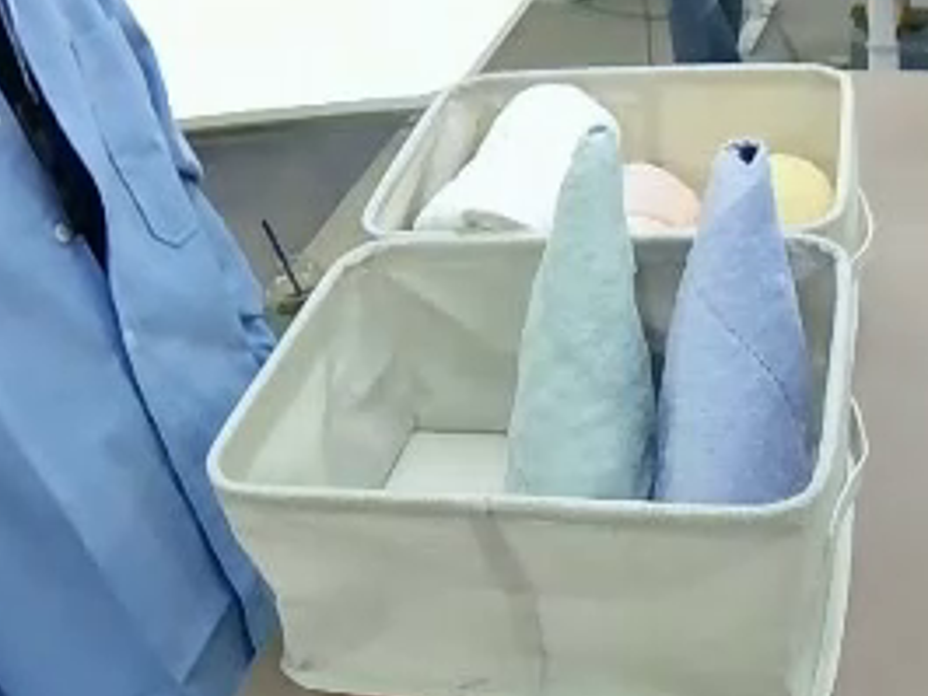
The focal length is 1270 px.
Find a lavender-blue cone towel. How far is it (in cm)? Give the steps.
Pixel: (733, 393)
Edge pixels: (673, 322), (799, 327)
Size in the image = sqrt((799 - 673)^2 + (327 - 322)^2) = 126 px
Physical size: about 6.0 cm
Distance from the camera = focal length * physical size / size in the image = 1270 * 6.0 / 126 = 60.5 cm
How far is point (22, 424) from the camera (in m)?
0.544
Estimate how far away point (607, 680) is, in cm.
57.6
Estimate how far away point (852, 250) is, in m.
0.673
